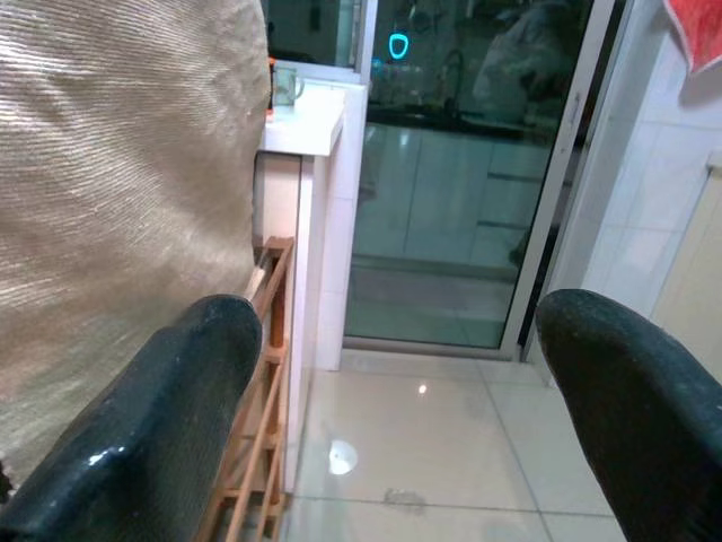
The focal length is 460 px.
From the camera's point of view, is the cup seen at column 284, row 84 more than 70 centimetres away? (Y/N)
Y
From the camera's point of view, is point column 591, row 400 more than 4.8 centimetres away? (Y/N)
Y
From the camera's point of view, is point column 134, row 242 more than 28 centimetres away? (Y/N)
N
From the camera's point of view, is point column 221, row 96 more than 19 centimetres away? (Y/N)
Y
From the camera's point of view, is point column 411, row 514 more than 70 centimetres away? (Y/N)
Y
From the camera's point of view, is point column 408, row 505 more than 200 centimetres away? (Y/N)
N
